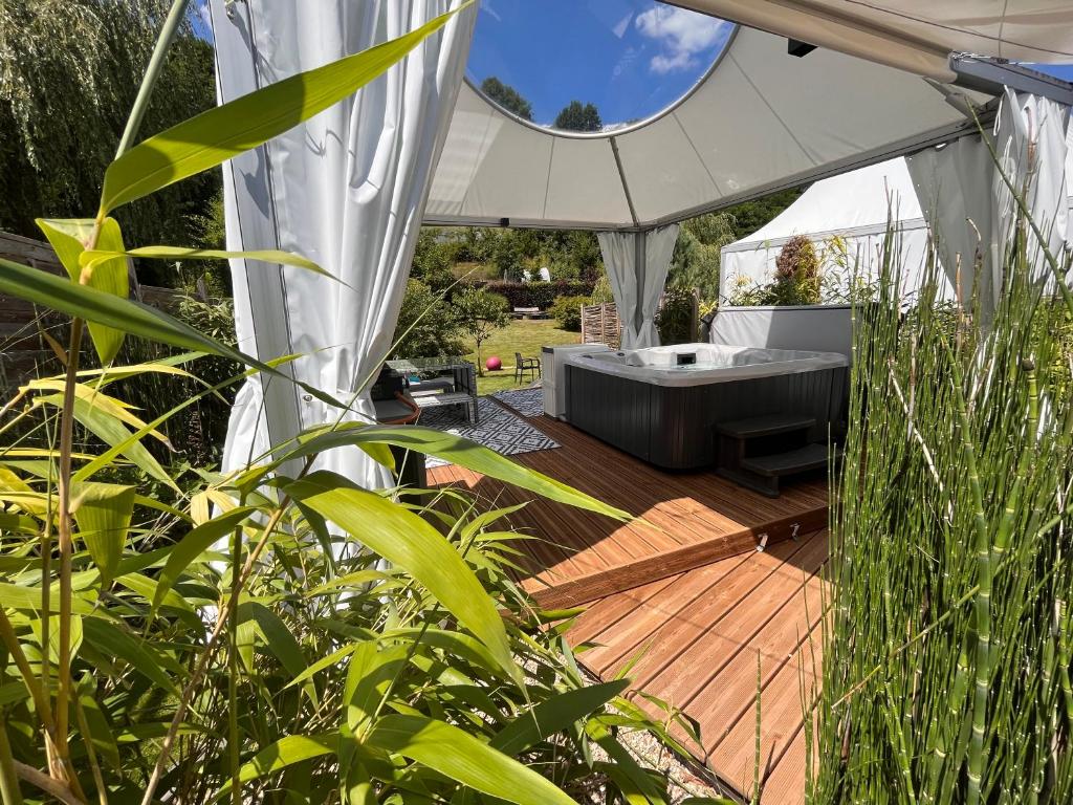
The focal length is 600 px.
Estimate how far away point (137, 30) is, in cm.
558.6
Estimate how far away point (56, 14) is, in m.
5.173
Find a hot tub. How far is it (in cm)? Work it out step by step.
Pixel: (697, 395)
Edges: (568, 406), (847, 385)
Apparent size = √((847 - 568)² + (406 - 385)²) = 280 px
Real size ≈ 210.2 cm
Distance = focal length · real size / apparent size = 600 · 210.2 / 280 = 450.4 cm
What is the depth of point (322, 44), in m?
2.174
